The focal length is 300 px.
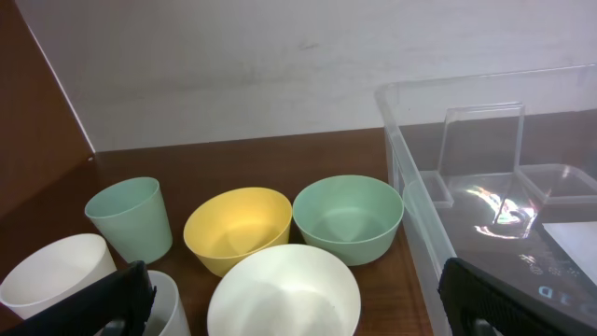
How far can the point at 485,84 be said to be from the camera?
0.371 m

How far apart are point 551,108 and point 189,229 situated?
0.461m

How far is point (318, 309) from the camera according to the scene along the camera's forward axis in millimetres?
271

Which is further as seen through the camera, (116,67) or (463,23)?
(116,67)

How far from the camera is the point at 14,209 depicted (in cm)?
51.3

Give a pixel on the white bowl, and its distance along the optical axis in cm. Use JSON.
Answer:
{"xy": [284, 289], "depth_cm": 28.5}

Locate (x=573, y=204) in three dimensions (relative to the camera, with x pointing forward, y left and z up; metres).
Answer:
(0.341, -0.311, -0.041)

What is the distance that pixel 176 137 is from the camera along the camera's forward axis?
0.666m

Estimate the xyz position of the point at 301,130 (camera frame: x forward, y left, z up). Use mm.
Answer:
(630, -4, 80)

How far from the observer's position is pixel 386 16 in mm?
515

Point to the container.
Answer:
(416, 187)

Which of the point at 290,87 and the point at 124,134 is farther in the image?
the point at 124,134

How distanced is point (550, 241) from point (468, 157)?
14.3 centimetres

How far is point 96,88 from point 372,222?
621 millimetres

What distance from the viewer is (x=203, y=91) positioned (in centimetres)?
60.9

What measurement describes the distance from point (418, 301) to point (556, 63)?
0.526 metres

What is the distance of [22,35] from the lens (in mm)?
568

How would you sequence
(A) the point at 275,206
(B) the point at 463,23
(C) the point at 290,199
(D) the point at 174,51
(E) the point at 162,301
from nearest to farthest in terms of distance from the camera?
(E) the point at 162,301
(A) the point at 275,206
(C) the point at 290,199
(B) the point at 463,23
(D) the point at 174,51

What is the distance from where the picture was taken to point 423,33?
522 millimetres
